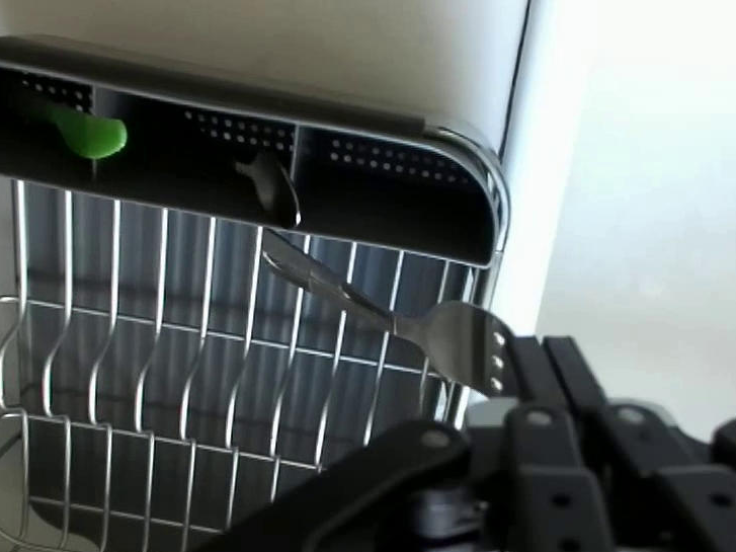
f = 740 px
Between the fork at 454,340 and the green-handled utensil at 94,136, the greater distance from the camera belongs to the green-handled utensil.
Between the cutlery caddy at 383,117 and the point at 421,181, the greater distance from the camera belongs to the point at 421,181.
Between the point at 448,449 and the metal spoon-like utensil at 276,191, the greater distance from the camera belongs to the metal spoon-like utensil at 276,191.
Between the point at 716,391 and the point at 397,279, the greater distance from the camera belongs to the point at 716,391.
Between the point at 31,528 and the point at 224,181, the greater distance from the camera belongs to the point at 31,528.
Measured from the camera, the point at 256,551 is 9.4 centimeters away.
The 3D distance between the cutlery caddy at 383,117 and the metal spoon-like utensil at 276,191 comes to 6.3 centimeters.
The point at 448,449 and the fork at 454,340 sit about 9.7 centimeters from each other.
